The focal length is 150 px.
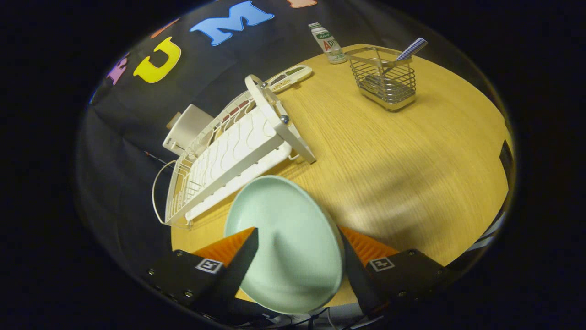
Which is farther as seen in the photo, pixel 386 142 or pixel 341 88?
pixel 341 88

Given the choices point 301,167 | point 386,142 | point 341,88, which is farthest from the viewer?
point 341,88

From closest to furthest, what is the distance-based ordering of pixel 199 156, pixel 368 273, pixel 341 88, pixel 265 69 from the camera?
pixel 368 273, pixel 341 88, pixel 199 156, pixel 265 69

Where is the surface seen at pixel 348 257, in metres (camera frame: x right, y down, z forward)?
(0.041, 0.078, 0.094)

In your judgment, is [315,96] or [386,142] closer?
[386,142]

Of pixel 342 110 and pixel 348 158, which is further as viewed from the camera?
pixel 342 110

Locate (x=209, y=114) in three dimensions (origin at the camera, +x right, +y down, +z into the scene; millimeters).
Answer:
(-463, -347, 652)

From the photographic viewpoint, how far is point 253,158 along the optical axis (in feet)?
0.574

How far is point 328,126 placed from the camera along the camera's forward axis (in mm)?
246

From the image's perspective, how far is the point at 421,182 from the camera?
0.131 meters

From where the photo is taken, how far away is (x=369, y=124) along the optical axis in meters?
0.206

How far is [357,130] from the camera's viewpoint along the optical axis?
0.213m

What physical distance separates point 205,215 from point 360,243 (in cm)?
35.6

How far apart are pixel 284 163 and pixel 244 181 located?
7.9cm

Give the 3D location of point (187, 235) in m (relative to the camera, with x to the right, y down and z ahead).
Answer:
(-0.343, 0.231, 0.333)

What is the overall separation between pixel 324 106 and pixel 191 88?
695 millimetres

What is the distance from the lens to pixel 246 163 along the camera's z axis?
179mm

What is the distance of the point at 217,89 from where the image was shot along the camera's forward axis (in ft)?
1.839

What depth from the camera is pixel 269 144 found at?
0.162 meters

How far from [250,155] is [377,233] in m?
0.179

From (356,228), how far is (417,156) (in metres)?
0.131

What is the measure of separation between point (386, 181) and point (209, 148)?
0.468 meters

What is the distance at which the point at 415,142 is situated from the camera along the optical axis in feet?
0.504
